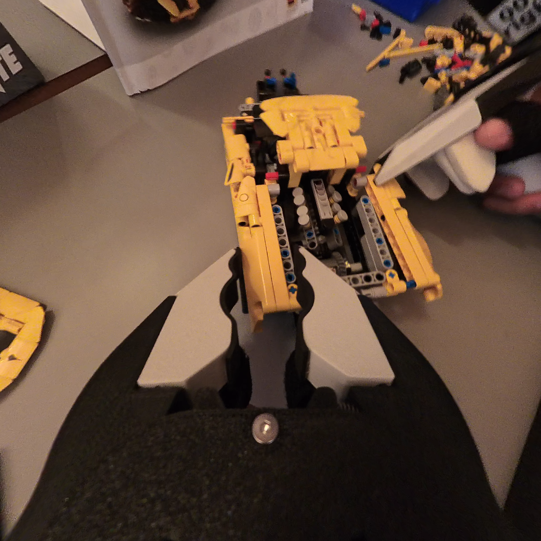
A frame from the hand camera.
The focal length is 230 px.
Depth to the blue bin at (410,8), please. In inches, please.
Looks like 11.8 in.
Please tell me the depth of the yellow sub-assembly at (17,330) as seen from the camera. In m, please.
Maybe 0.155 m.
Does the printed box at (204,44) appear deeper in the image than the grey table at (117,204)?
Yes
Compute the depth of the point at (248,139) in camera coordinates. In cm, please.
Its depth is about 17.4 cm.
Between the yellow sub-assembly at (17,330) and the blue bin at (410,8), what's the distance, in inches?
Around 21.5 in.
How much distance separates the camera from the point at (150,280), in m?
It's 0.179 m away.
